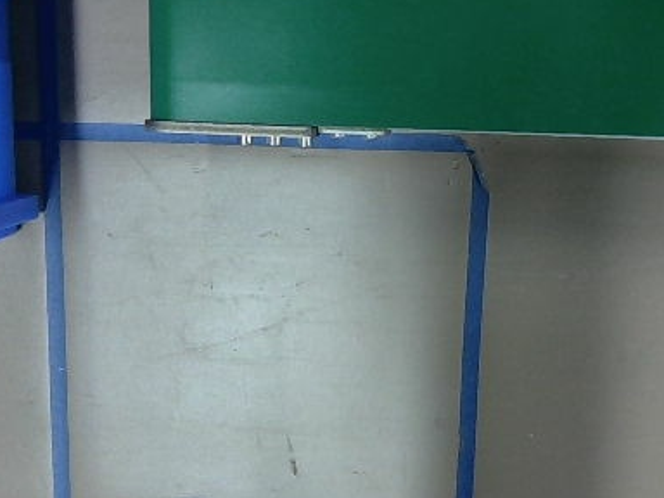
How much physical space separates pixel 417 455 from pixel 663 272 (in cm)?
18.1

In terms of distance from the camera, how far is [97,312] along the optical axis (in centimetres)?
48.5

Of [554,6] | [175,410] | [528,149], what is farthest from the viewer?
[175,410]

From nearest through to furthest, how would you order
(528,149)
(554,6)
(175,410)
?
(554,6) → (528,149) → (175,410)

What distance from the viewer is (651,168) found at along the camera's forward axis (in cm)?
43.8

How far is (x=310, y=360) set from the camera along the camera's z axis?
47.9cm

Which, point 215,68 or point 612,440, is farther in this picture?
point 612,440

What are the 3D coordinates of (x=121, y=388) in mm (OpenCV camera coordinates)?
(-125, 83, 493)

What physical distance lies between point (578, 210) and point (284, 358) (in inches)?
7.57

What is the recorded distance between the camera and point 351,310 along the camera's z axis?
1.544 feet

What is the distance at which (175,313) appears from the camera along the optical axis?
481 mm

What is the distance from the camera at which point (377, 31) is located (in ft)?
1.22

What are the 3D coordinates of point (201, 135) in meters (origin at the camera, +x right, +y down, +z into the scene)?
(-0.074, -0.064, 0.460)

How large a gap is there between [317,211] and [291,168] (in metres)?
0.03

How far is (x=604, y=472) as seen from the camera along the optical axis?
18.68 inches

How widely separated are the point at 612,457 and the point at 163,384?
0.27 m

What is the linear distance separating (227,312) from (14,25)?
7.84 inches

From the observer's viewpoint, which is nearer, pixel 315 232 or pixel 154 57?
pixel 154 57

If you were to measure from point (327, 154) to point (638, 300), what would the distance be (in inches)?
7.82

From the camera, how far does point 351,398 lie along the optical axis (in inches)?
18.92

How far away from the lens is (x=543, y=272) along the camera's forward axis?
455mm

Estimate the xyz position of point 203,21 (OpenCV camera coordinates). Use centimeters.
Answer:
(-6.0, -10.7, 38.0)

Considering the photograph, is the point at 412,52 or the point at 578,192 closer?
the point at 412,52
